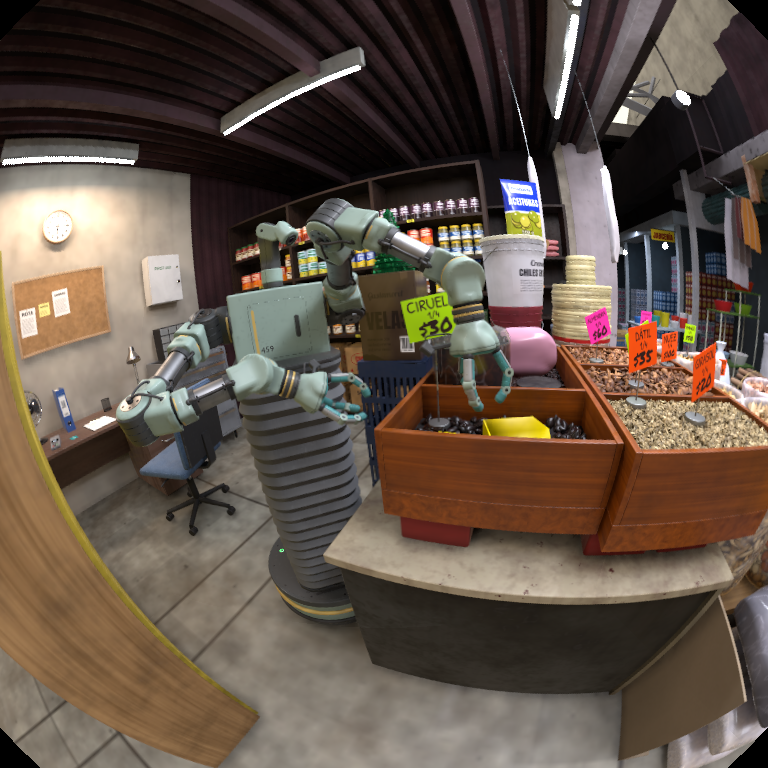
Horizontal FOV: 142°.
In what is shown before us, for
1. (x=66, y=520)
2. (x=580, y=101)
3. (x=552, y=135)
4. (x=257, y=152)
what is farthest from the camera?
(x=257, y=152)

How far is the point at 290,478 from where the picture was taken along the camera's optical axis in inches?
32.84

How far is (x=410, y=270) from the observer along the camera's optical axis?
1520mm

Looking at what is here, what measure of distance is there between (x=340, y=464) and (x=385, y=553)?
1.085 feet

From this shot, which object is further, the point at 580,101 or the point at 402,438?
the point at 580,101

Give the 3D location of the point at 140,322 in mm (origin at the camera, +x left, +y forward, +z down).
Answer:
(2258, 2222, -570)

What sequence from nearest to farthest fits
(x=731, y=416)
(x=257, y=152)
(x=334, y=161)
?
(x=731, y=416) < (x=257, y=152) < (x=334, y=161)

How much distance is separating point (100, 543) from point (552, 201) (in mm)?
5301

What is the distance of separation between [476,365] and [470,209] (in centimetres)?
192.5

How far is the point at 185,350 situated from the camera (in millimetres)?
657

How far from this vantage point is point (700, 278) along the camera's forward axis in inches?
121.87

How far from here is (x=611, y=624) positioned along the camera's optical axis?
0.42m

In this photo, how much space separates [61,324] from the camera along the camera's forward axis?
1.48 metres

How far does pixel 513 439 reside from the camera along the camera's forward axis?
484 millimetres

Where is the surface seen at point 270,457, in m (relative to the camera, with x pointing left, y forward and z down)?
(0.311, 0.796, 0.201)

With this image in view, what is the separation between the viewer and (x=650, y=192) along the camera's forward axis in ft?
11.41

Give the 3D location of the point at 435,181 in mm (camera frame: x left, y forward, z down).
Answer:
(-461, 2346, -1812)

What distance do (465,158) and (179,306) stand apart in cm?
365.9

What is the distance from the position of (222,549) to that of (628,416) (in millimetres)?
1958

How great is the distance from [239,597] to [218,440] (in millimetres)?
992

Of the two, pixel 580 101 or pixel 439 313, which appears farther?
pixel 580 101

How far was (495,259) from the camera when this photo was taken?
4.185 ft

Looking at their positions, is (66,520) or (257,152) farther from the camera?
(257,152)
